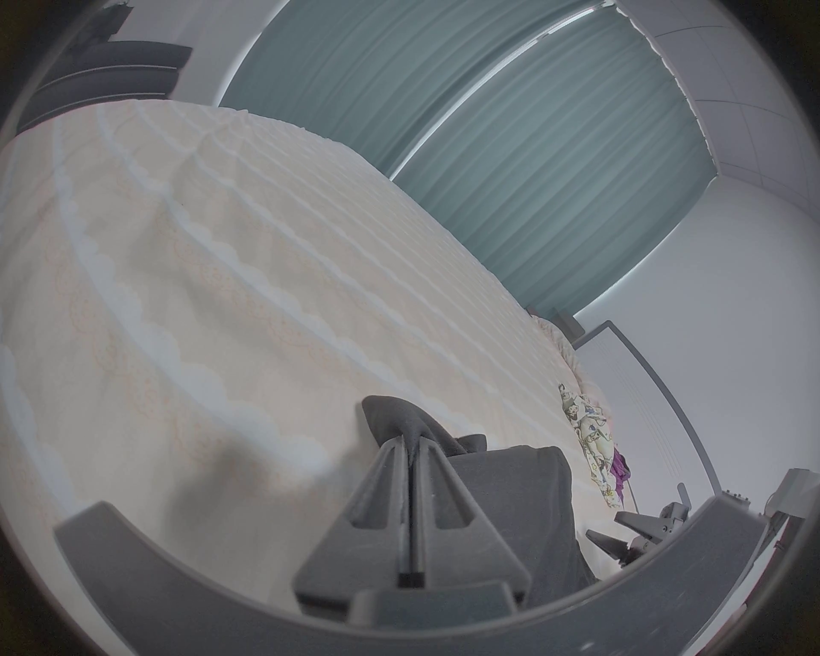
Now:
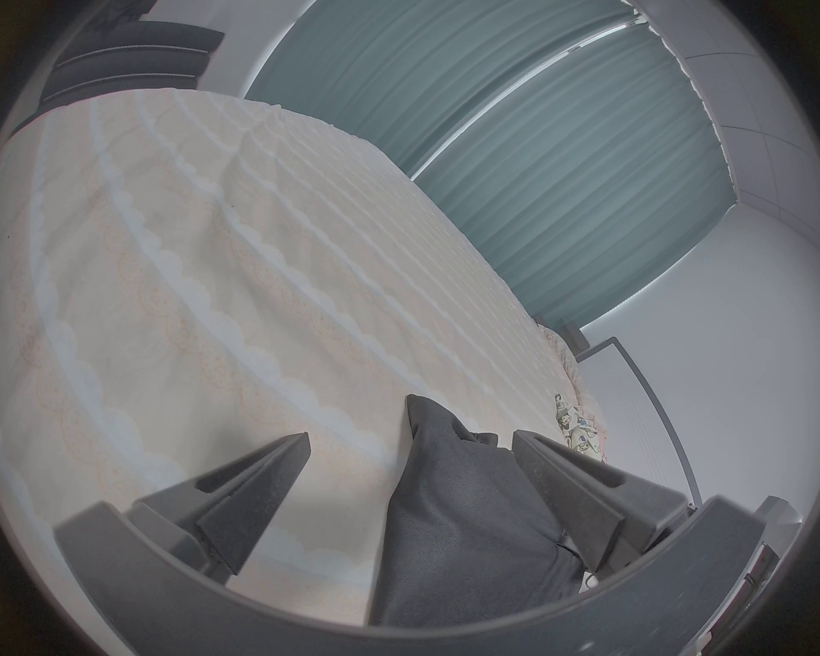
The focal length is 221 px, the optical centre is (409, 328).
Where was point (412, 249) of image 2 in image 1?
[394, 243]
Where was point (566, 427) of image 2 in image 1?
[574, 418]
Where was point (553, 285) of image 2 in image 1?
[542, 275]
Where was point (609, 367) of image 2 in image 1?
[607, 351]
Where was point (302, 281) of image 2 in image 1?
[258, 280]
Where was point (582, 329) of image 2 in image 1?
[575, 316]
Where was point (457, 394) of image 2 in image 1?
[458, 399]
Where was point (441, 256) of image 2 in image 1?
[426, 250]
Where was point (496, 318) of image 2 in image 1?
[490, 311]
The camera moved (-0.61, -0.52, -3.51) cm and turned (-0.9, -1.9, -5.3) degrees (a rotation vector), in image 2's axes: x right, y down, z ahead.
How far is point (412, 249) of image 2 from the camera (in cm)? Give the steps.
Match in image 1: (394, 243)
Lens distortion: small
Without the rotation = (394, 243) rotated by (0.9, 1.9, 5.3) degrees = (409, 238)
Shift in y = 238 - 249 = -11 px
Pixels from centre = 238 - 328 = -90 px
Depth = (focal length × move down - pixels from centre × move ahead) / shift = (221 × (-0.52) - (-90) × (-3.51)) / (-11) = (-114.92 - 315.9) / (-11) = -430.82 / (-11) = 39.2 cm
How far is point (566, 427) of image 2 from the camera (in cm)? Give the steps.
Match in image 1: (574, 418)
Lens distortion: too large to triangulate
Depth ≈ 50.0 cm
